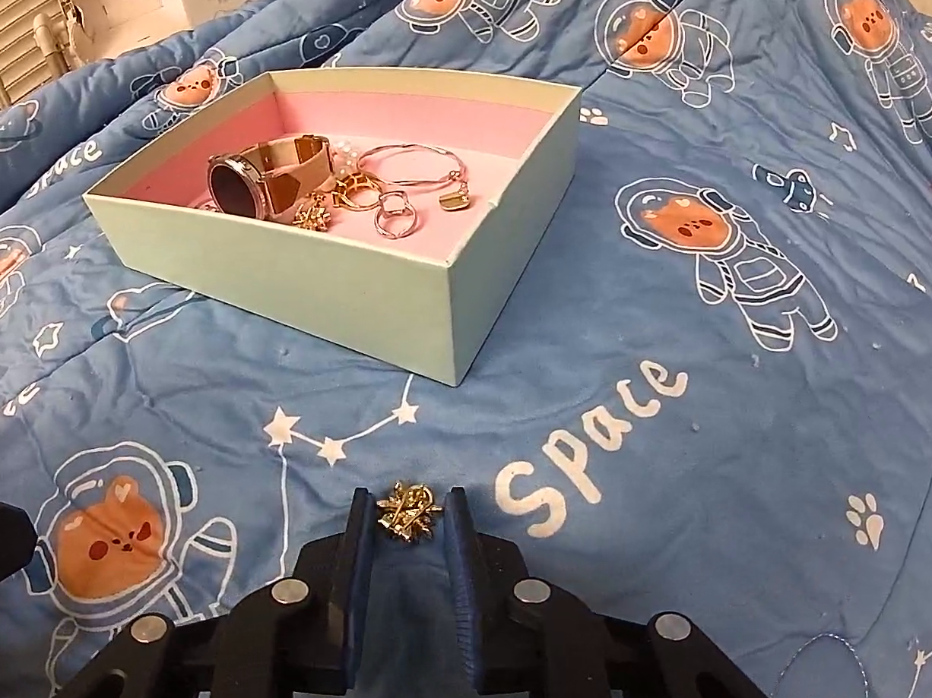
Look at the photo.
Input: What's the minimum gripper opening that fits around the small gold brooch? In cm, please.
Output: 1.6 cm
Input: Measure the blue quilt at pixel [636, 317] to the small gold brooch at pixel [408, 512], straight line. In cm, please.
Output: 10.4 cm
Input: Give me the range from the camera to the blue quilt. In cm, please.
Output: 15.1 cm
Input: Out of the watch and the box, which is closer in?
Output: The box
